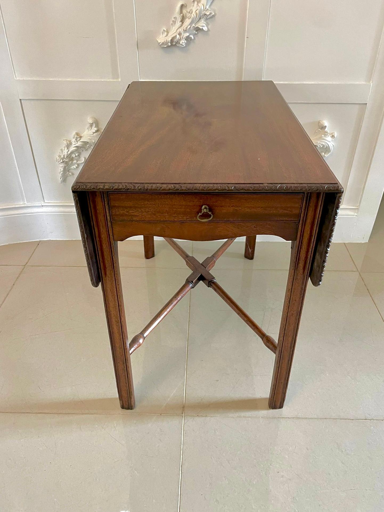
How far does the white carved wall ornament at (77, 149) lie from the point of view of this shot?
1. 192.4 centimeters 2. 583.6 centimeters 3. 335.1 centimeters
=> 1. 192.4 centimeters
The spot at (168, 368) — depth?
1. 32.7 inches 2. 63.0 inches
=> 2. 63.0 inches
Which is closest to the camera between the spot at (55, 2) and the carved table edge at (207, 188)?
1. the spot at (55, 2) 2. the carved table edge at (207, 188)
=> 2. the carved table edge at (207, 188)
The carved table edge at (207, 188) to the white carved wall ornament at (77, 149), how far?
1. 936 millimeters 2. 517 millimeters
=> 1. 936 millimeters
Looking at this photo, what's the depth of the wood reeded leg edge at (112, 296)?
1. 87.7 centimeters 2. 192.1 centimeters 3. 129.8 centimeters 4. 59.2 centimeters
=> 3. 129.8 centimeters
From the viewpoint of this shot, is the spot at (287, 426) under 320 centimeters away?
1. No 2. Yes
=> 2. Yes
